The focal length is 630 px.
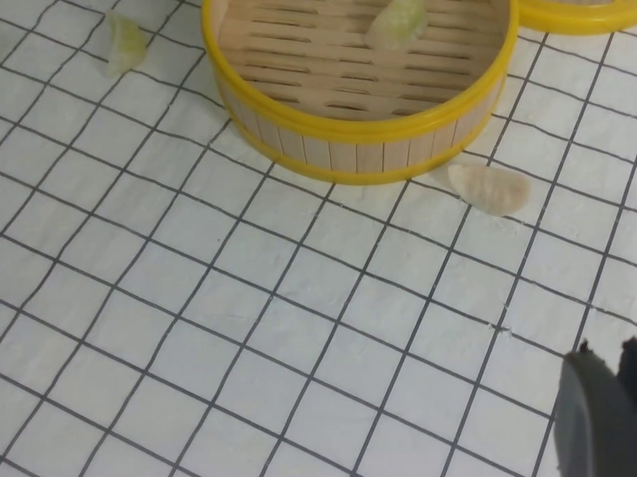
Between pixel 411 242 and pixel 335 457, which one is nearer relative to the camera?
pixel 335 457

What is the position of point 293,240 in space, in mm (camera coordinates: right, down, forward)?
(-17, 1, 439)

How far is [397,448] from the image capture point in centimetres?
37.2

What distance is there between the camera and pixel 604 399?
0.090 metres

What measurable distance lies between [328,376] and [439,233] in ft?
0.413

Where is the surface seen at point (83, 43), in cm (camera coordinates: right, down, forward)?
(-19.0, -15.9, 53.1)

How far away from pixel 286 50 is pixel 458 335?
0.815ft

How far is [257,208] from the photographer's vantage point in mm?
453

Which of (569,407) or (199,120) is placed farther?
(199,120)

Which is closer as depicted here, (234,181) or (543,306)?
(543,306)

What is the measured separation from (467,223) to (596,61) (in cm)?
18.4

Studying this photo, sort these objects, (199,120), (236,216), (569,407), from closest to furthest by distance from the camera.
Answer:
(569,407) < (236,216) < (199,120)

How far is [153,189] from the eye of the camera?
18.34 inches

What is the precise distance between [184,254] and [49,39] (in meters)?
0.234

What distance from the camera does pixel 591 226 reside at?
0.427 m

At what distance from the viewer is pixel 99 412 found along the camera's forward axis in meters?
0.397

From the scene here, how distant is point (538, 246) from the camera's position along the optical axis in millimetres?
423

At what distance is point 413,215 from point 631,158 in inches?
6.62

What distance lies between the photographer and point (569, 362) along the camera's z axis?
4.02 inches

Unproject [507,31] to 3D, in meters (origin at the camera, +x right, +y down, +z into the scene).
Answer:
(0.130, -0.142, 0.426)

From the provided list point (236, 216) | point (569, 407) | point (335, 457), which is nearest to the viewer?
point (569, 407)

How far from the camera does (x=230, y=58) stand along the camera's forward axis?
0.482 meters

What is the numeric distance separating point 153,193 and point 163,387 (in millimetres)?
142
